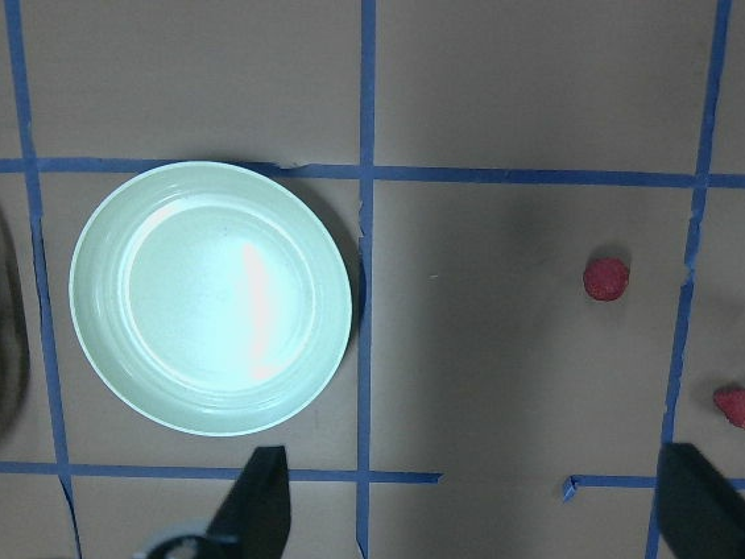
In which lateral direction, left or right, does the plate at [212, 295] sit relative to the gripper? Pretty sure it's left.
What is the depth gap between the gripper fingertips and the plate at [212, 295], along the approach direction only? I'd say 11 inches.
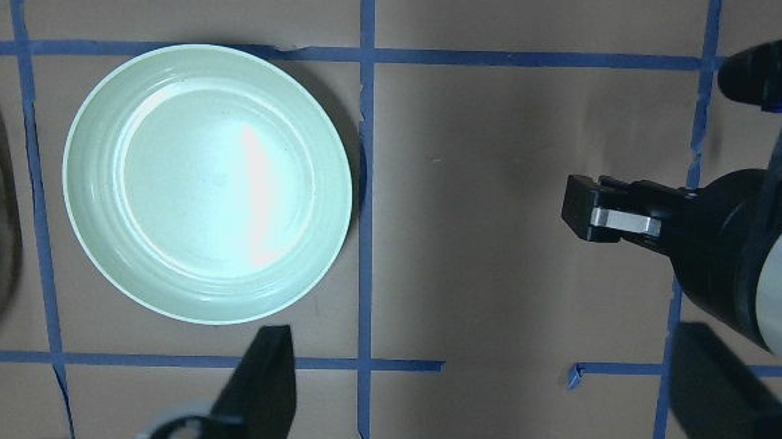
In which lateral direction, left or right, does the plate at [143, 180] sit relative to the gripper? Pretty sure it's left.
What is the depth gap between the gripper fingertips and the plate at [143, 180], along the approach direction only? I'd say 11 inches.
